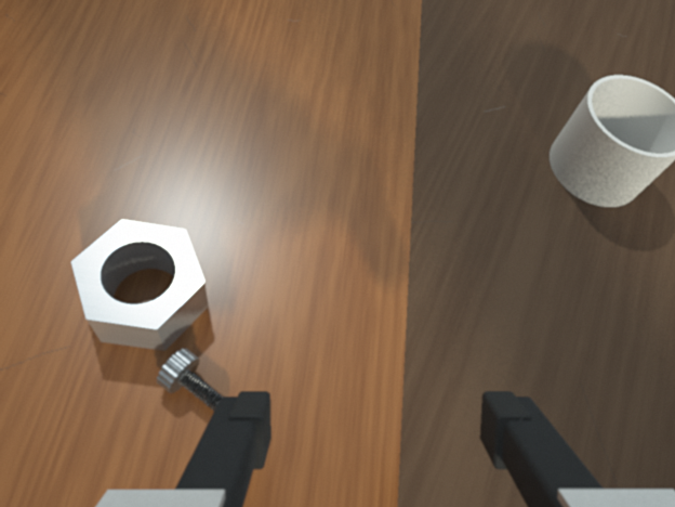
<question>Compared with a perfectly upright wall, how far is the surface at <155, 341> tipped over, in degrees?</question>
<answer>approximately 0°</answer>
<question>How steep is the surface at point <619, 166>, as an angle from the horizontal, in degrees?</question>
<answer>approximately 89°</answer>
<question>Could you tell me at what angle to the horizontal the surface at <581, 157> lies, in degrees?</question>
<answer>approximately 89°</answer>
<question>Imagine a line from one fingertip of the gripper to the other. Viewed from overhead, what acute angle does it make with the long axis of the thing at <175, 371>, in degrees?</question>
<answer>approximately 36°</answer>
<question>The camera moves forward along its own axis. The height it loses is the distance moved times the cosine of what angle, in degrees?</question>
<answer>approximately 31°</answer>
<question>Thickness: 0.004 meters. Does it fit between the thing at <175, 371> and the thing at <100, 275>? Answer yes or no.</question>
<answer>yes</answer>
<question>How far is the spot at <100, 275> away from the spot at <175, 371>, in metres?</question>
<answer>approximately 0.041 meters</answer>
